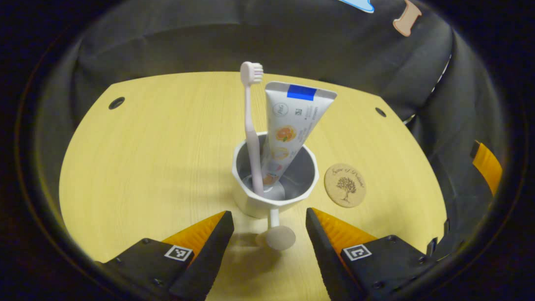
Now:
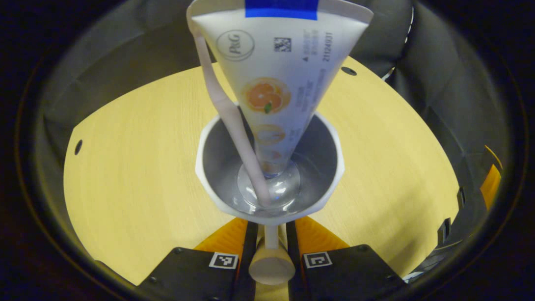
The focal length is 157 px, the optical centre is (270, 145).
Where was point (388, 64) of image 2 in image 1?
[411, 111]
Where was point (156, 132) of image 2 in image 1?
[232, 116]
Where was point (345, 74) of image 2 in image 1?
[378, 115]
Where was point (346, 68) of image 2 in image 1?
[379, 110]
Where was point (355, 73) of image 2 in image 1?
[385, 115]
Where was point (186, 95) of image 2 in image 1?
[262, 95]
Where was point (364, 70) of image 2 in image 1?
[391, 113]
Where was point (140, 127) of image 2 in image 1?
[211, 106]
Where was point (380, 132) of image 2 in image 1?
[397, 162]
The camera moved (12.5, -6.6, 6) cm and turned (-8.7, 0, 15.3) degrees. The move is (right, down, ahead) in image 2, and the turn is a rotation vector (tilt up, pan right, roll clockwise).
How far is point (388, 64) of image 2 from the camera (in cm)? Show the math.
In image 1: (411, 111)
Lens distortion: too large to triangulate
Depth ≈ 55.7 cm
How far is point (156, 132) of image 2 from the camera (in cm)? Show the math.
In image 1: (232, 116)
Lens distortion: too large to triangulate
Depth ≈ 25.3 cm
